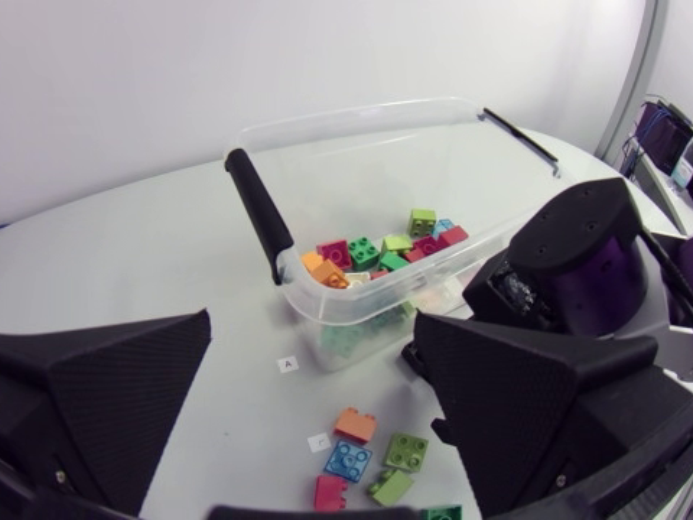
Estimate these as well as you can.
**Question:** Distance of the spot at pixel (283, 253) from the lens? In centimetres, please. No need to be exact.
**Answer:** about 17 cm

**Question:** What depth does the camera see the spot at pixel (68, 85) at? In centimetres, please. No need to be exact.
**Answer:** about 29 cm

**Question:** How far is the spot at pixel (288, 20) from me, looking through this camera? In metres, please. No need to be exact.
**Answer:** about 0.39 m

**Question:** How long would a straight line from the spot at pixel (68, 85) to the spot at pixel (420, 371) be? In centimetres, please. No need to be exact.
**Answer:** about 59 cm

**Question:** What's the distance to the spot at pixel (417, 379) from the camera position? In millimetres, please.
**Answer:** about 311 mm

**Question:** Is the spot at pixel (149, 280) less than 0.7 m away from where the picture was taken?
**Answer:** yes

